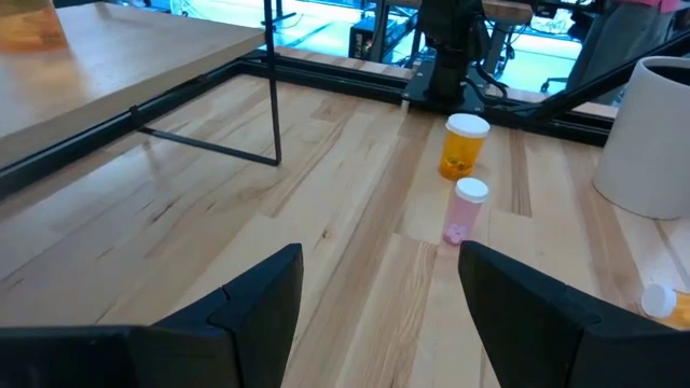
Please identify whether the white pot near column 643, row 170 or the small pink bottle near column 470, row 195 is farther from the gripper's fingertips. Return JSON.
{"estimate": "white pot"}
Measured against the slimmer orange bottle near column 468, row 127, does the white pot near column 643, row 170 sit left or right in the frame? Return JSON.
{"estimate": "right"}
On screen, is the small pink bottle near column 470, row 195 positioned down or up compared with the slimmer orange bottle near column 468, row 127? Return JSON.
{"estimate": "down"}
